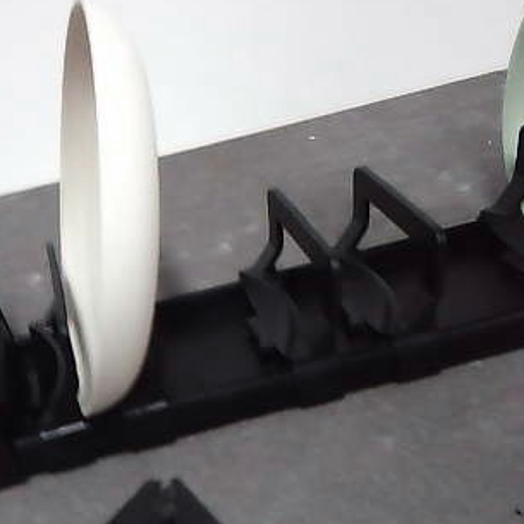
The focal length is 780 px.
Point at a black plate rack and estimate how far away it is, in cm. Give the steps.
Pixel: (433, 299)
Edge pixels: (295, 208), (344, 392)
Size in pixels = sqrt((344 - 295)^2 + (392 - 208)^2) = 190 px
Real size: about 10.2 cm
Distance from the camera = focal length * real size / size in pixels = 780 * 10.2 / 190 = 41.9 cm
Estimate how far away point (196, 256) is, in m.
0.560
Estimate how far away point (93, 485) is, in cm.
38.0
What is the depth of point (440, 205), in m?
0.555
